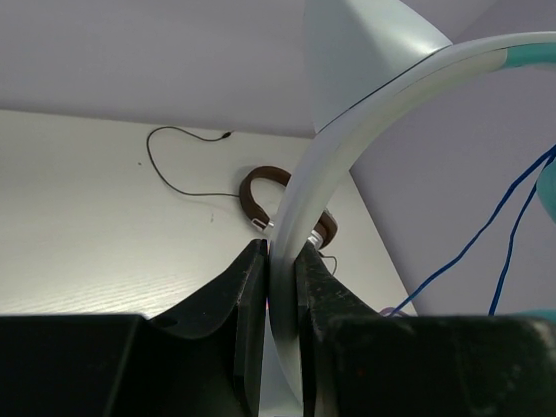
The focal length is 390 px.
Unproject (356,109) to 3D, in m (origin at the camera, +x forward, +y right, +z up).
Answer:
(0.114, 0.023, 0.029)

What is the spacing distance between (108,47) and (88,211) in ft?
0.72

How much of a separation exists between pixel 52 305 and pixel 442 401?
1.727ft

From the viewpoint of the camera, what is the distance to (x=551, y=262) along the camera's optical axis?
70.4cm

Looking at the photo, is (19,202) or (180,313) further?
(19,202)

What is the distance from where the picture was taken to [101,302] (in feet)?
1.64

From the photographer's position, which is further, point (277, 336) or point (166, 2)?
point (166, 2)

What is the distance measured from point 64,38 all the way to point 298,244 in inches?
19.61

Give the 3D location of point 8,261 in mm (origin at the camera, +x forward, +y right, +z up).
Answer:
(462, -310, -61)

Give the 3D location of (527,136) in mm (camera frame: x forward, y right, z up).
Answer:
(717, 476, 137)

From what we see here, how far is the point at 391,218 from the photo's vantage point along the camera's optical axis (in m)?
0.94

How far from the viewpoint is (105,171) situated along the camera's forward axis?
0.59 meters

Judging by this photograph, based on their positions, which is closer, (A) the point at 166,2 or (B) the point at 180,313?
(B) the point at 180,313

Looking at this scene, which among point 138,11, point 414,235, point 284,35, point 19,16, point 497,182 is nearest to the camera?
point 19,16

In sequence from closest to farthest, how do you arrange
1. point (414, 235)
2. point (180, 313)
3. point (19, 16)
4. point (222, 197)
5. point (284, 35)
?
point (180, 313), point (19, 16), point (284, 35), point (222, 197), point (414, 235)

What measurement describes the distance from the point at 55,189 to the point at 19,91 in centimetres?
13.8

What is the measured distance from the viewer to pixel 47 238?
499 mm

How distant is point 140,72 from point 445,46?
1.805 ft

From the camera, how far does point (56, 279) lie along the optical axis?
1.582 feet

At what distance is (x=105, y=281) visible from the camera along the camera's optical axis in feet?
1.69

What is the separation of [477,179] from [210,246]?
1.832ft

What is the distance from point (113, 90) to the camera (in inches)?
23.36

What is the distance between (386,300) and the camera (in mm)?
847
